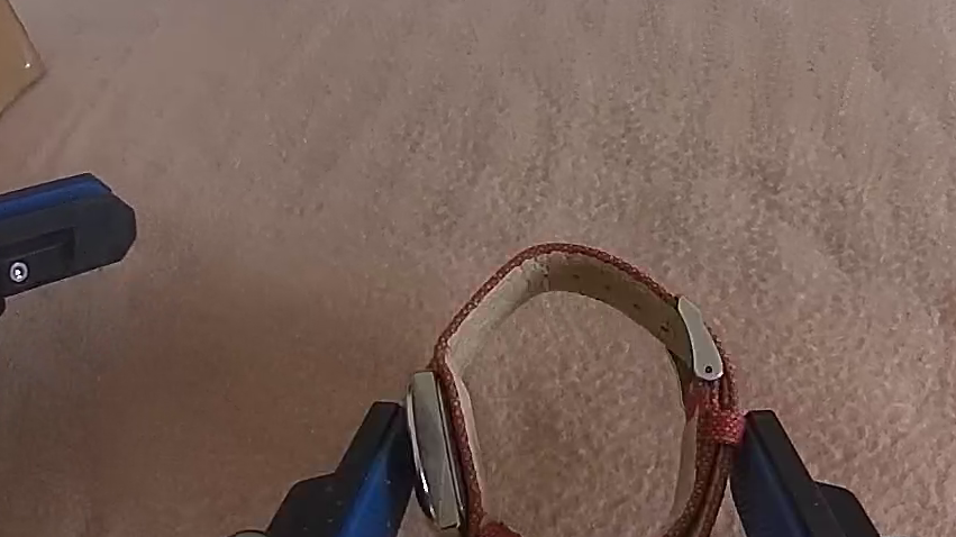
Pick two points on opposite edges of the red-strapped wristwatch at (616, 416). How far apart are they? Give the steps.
Actual size ≈ 5.5 cm
Edges: (405, 403), (743, 425)
Size in the image = sqrt((743 - 405)^2 + (425 - 403)^2) = 339 px
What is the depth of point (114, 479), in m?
0.142
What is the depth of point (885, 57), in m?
0.225
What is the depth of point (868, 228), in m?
0.180
